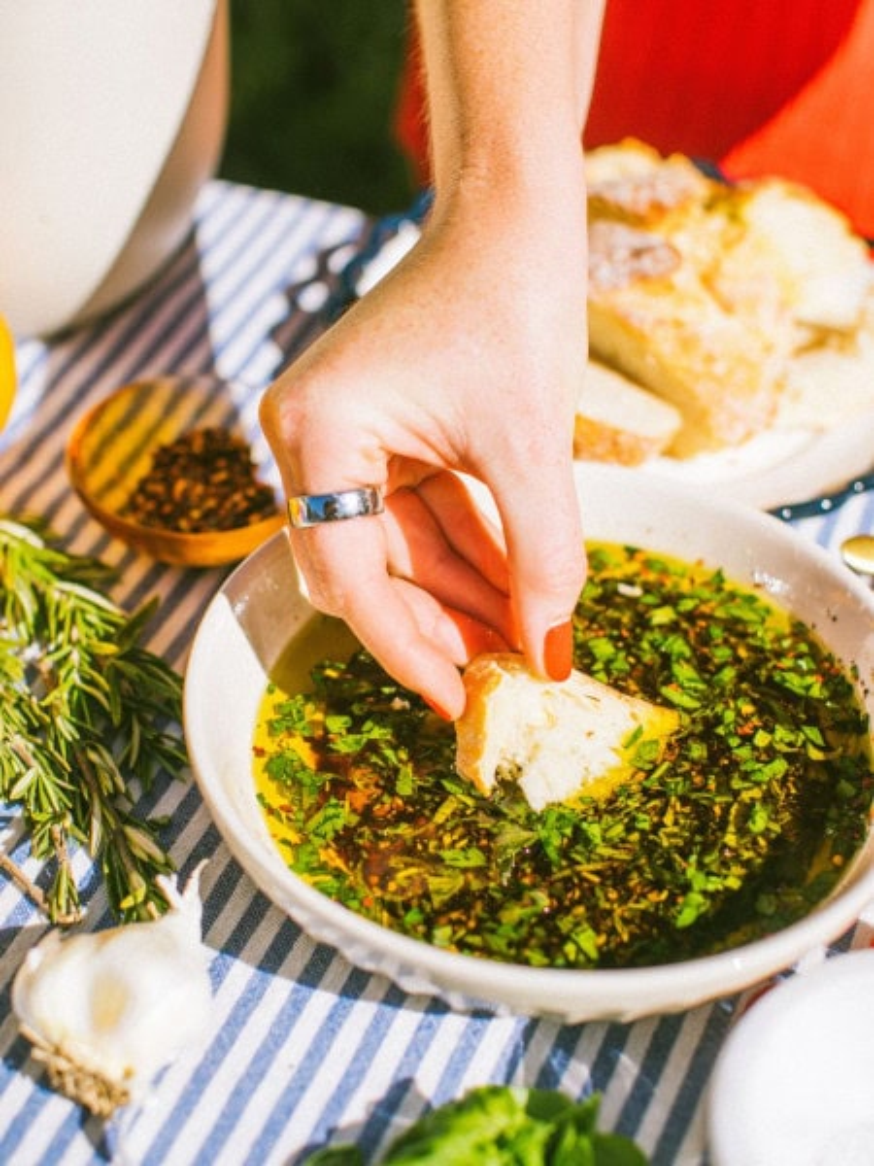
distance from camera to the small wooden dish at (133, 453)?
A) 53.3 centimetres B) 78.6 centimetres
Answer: A) 53.3 centimetres
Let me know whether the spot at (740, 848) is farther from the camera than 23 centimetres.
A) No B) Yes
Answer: B) Yes
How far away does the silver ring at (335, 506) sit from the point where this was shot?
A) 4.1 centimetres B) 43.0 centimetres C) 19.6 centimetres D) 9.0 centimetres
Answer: B) 43.0 centimetres
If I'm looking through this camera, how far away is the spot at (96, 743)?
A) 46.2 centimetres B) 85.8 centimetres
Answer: A) 46.2 centimetres
